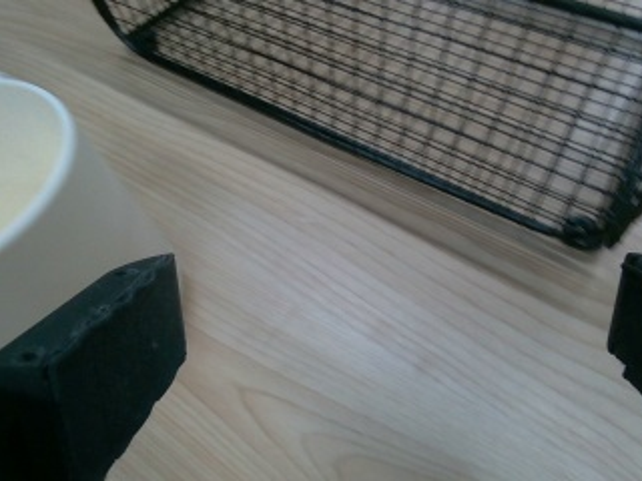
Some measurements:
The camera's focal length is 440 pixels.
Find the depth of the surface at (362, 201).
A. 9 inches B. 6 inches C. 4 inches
A

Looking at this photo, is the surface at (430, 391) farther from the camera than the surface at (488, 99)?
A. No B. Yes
A

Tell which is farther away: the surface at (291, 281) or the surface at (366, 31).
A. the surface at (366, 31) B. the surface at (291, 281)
A

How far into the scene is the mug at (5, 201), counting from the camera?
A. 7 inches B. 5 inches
A

